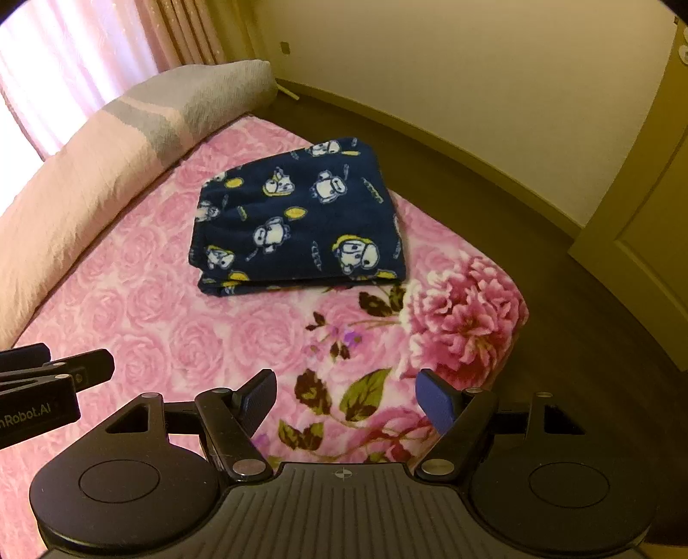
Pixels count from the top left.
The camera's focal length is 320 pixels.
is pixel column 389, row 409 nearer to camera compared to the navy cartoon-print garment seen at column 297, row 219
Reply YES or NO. YES
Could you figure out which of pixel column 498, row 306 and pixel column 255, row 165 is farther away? Pixel column 255, row 165
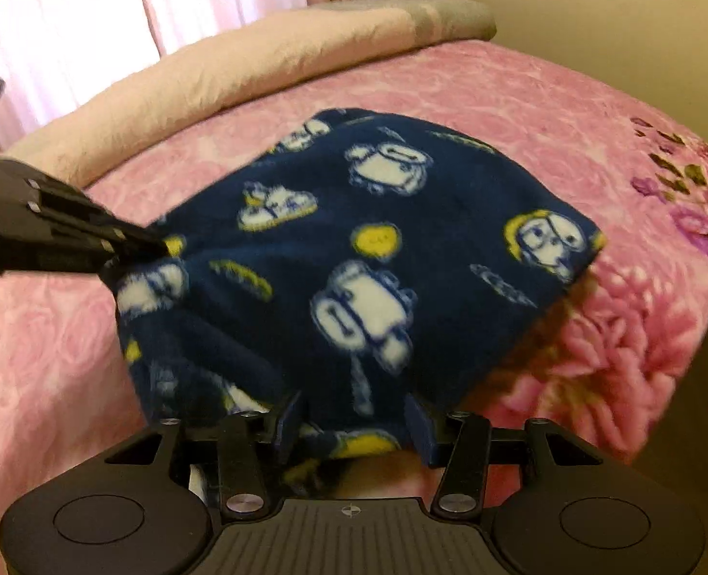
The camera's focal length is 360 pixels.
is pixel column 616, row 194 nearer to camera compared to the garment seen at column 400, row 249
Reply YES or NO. NO
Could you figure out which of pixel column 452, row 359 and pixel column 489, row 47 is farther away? Pixel column 489, row 47
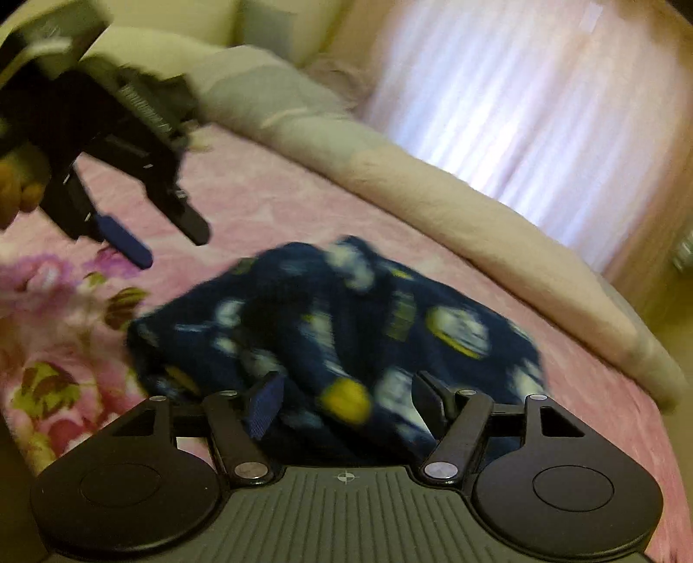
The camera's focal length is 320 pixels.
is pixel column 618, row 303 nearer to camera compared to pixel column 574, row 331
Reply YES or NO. NO
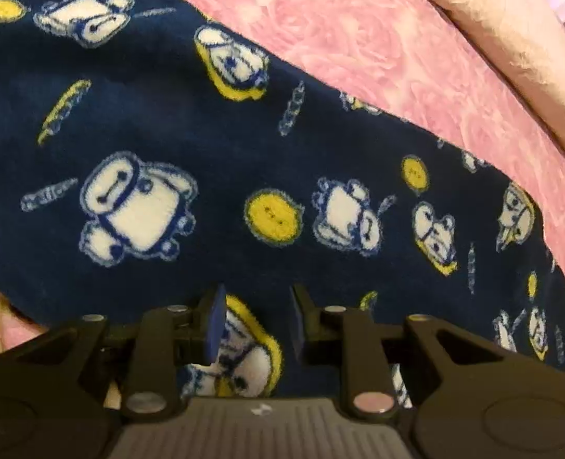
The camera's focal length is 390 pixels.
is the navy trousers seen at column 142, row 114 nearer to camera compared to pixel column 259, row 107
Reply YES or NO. YES
